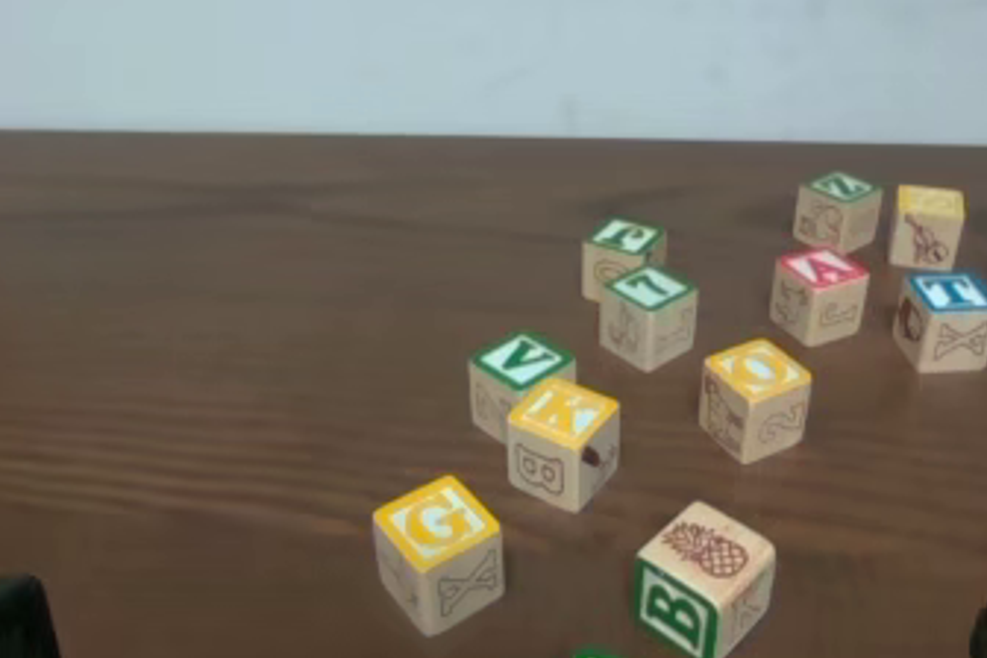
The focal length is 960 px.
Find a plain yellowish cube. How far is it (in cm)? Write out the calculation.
Pixel: (756, 383)
Edges: (750, 463), (760, 340)
Span in the image = √((760 - 750)² + (463 - 340)²) = 123 px
Actual span ≈ 4.6 cm
Distance = focal length × actual span / span in the image = 960 × 4.6 / 123 = 35.9 cm
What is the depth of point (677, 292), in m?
0.395
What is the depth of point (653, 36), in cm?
58.1
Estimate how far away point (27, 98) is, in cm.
65.8
